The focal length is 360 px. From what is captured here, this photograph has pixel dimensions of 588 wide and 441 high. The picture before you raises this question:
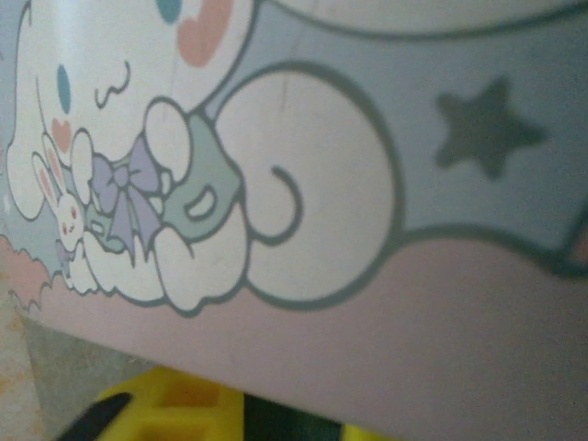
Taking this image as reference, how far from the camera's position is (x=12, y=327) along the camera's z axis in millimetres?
495

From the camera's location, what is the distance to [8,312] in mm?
496

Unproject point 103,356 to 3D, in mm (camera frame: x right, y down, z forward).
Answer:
(-146, 105, 268)

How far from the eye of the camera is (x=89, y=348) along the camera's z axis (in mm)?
286

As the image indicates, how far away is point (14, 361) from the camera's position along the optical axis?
19.18 inches

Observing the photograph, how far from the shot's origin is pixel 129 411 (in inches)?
2.32

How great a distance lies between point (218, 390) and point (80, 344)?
0.974 feet

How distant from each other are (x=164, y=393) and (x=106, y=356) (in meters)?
0.24

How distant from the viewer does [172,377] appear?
6.9cm

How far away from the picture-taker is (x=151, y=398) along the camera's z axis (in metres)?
0.06

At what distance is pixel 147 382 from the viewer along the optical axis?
0.07 metres

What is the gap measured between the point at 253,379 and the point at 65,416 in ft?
1.34

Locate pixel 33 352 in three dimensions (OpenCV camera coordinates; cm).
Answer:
(-30.2, 15.4, 40.6)

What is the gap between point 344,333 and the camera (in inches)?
1.95

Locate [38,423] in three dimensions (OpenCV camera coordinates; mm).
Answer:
(-356, 282, 489)

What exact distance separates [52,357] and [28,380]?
0.20 metres
